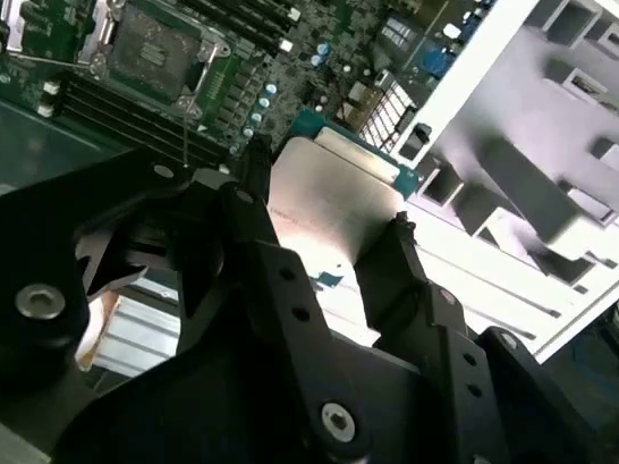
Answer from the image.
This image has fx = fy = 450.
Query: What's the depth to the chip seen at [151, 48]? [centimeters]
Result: ~33.7 cm
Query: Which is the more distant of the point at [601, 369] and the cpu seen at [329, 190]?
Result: the point at [601, 369]
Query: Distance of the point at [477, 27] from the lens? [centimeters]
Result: ~20.2 cm
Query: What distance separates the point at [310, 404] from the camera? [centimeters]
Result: ~6.2 cm
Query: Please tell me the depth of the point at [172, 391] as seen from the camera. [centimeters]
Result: ~6.3 cm
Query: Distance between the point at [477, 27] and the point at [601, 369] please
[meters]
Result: ~1.983 m
